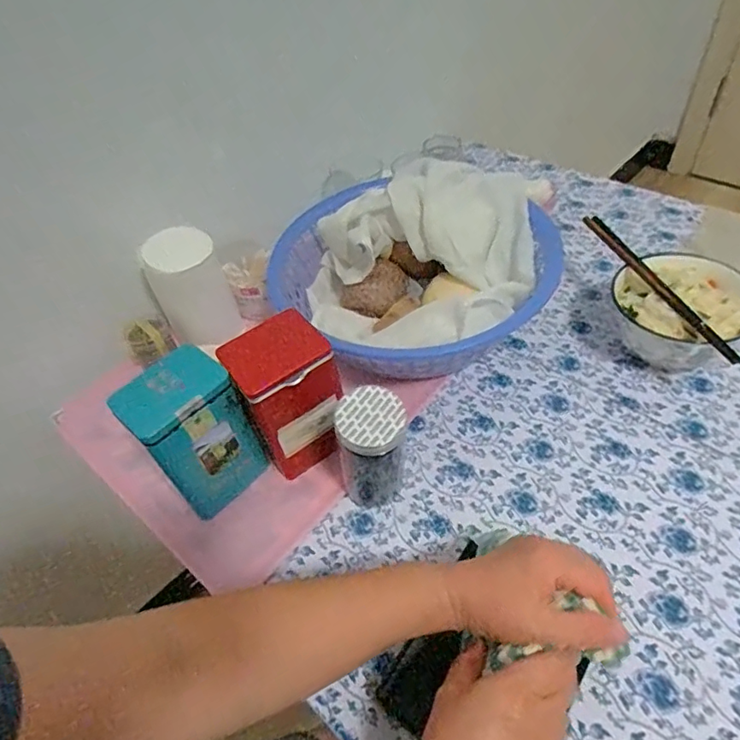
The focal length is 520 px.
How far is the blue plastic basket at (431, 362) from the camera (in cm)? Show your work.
Opposite edges: (265, 281), (561, 281)
Physical size ≈ 32.9 cm
Size in pixels = 561 − 265 = 296 px
Depth = focal length × physical size / size in pixels = 520 × 32.9 / 296 = 57.8 cm
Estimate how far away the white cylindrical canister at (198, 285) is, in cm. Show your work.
Opposite edges: (168, 228), (213, 345)
Physical size ≈ 14.7 cm
Size in pixels = √((213 − 168)² + (345 − 228)²) = 125 px
Depth = focal length × physical size / size in pixels = 520 × 14.7 / 125 = 61.2 cm
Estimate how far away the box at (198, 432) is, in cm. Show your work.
Opposite edges: (147, 367), (247, 488)
Physical size ≈ 14.0 cm
Size in pixels = √((247 − 147)² + (488 − 367)²) = 157 px
Depth = focal length × physical size / size in pixels = 520 × 14.0 / 157 = 46.4 cm
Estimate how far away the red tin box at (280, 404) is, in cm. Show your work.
Opposite edges: (258, 324), (329, 456)
Physical size ≈ 13.9 cm
Size in pixels = √((329 − 258)² + (456 − 324)²) = 150 px
Depth = focal length × physical size / size in pixels = 520 × 13.9 / 150 = 48.2 cm
